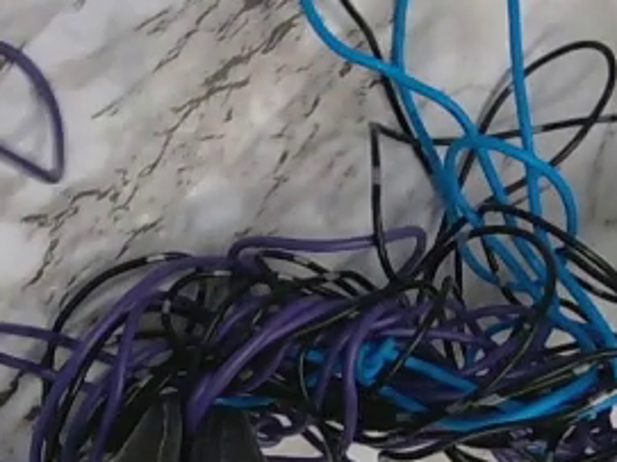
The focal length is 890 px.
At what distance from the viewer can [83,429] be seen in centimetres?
14.9

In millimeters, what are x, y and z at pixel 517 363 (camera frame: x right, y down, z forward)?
(34, 22, 147)

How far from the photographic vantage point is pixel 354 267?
0.572ft

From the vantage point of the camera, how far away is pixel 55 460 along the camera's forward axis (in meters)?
0.152

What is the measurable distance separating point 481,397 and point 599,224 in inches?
2.98

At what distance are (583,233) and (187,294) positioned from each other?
9.3 cm

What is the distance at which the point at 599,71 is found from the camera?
193mm

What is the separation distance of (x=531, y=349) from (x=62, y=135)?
0.083 metres

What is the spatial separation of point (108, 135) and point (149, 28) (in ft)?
0.060

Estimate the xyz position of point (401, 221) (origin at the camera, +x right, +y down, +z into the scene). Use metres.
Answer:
(0.018, -0.001, 0.177)

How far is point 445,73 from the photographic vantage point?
175mm

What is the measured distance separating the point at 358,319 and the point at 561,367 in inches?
1.27

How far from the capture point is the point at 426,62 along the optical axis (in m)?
0.172

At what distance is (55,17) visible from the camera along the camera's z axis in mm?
138

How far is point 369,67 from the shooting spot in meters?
0.163

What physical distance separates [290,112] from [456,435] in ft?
0.206

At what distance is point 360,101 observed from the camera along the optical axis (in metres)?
0.167

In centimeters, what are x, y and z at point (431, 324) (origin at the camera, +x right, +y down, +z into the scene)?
(2.0, 1.5, 14.7)
